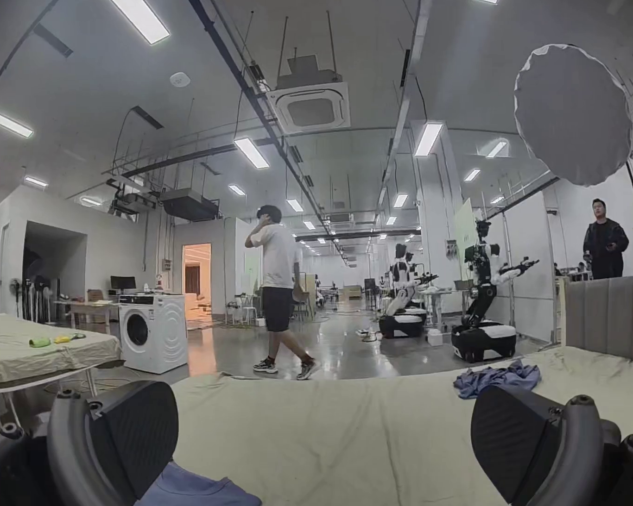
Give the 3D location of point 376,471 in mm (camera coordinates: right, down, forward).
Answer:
(124, 469, 426)

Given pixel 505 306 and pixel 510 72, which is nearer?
pixel 505 306

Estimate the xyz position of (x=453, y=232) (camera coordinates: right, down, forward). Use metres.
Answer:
(3.391, -0.534, 5.952)

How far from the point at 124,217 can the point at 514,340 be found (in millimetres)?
9232

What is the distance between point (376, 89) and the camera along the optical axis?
17.030 feet

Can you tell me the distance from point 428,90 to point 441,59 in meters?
1.034

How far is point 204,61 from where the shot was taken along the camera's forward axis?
4.019 m

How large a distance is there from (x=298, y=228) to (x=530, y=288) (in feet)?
24.466

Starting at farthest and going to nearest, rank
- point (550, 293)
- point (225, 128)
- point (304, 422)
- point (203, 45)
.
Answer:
point (225, 128) → point (203, 45) → point (550, 293) → point (304, 422)

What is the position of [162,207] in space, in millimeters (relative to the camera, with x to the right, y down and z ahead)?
(-4795, -1426, 7253)

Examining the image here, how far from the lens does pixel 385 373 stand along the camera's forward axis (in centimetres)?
236.6

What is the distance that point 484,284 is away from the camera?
97.74 inches

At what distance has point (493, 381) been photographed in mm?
721

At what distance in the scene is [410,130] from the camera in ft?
21.677

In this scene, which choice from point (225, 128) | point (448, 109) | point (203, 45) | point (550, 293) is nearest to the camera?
point (550, 293)

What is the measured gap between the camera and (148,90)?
14.566 feet

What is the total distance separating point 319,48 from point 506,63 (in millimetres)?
3901

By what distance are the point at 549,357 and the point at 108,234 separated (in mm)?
8631

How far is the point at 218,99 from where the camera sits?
521.5 cm

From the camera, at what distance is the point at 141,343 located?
2330 mm

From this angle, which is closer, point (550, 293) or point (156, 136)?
point (550, 293)

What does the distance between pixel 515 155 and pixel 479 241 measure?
715.5 cm
